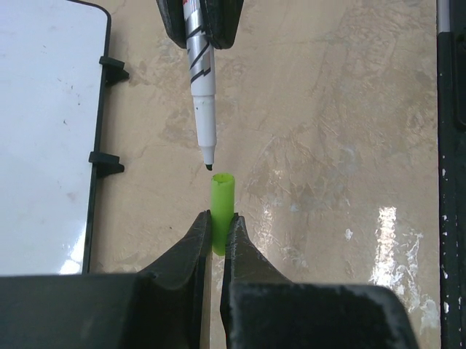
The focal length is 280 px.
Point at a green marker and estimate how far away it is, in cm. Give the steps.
Location: (222, 195)
Endpoints: (211, 214), (233, 214)
Apparent size = 233 − 211 = 22 px
Physical size ≈ 1.0 cm
Distance from the camera = focal length × physical size / apparent size = 280 × 1.0 / 22 = 12.7 cm
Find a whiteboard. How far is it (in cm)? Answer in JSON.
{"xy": [54, 43], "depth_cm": 36.9}
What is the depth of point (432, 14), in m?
0.335
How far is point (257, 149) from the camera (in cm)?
31.0
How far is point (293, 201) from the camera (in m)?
0.277
